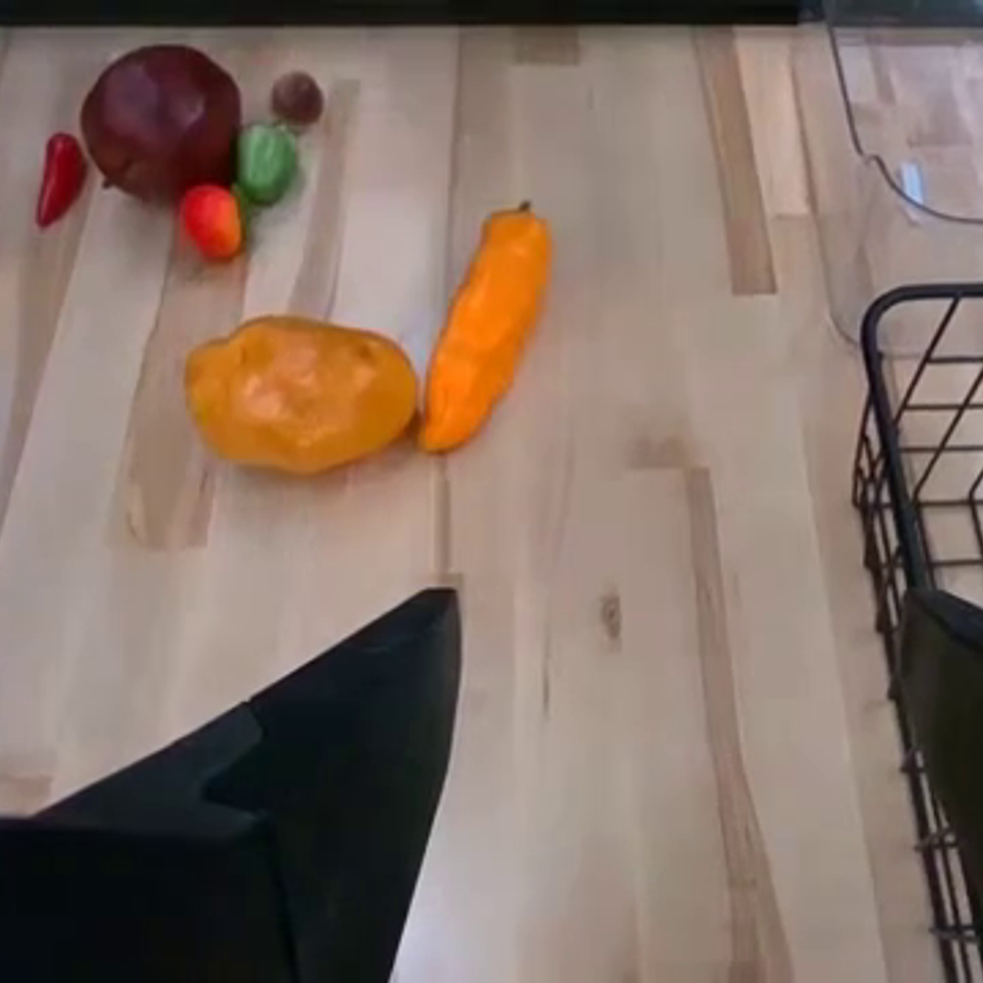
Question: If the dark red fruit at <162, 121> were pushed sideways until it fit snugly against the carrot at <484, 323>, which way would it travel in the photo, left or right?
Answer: right

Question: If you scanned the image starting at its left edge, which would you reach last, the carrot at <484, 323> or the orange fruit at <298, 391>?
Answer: the carrot

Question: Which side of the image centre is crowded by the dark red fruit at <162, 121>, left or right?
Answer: left

